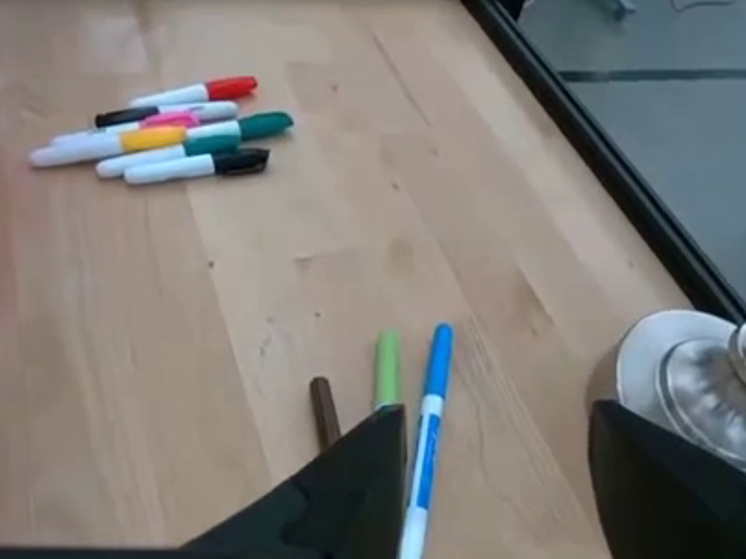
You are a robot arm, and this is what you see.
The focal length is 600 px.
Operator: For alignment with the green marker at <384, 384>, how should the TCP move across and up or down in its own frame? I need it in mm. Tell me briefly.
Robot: Shift 38 millimeters left and 83 millimeters down.
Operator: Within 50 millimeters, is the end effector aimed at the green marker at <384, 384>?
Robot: No
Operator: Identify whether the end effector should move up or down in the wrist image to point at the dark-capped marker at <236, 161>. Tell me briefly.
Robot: Head up to aim at the dark-capped marker at <236, 161>.
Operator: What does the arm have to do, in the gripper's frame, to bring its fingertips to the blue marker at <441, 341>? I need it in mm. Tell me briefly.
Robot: You'd move 8 millimeters left, 70 millimeters down and 210 millimeters forward.
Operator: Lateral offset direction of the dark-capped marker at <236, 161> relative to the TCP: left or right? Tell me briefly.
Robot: Should be left.
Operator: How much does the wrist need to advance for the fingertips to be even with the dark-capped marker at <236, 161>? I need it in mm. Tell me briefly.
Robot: About 291 millimeters along the axis.
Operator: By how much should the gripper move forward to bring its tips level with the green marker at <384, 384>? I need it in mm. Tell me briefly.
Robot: 183 millimeters in the pointing direction.
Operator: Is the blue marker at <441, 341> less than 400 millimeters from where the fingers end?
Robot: Yes
